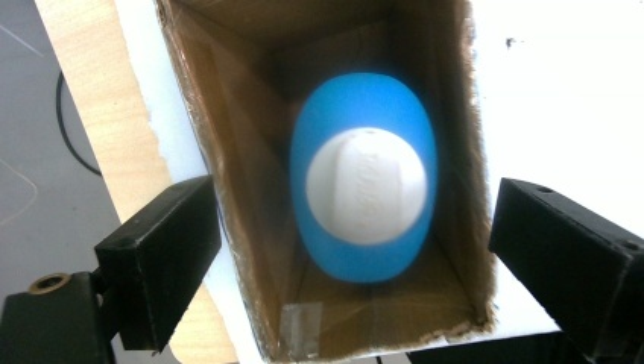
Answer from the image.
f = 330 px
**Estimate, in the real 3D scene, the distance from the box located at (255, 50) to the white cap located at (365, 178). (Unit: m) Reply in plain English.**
The distance of the box located at (255, 50) from the white cap located at (365, 178) is about 0.155 m.

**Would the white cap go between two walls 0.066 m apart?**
yes

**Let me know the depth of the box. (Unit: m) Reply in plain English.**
Looking through the camera, the box is about 0.206 m away.

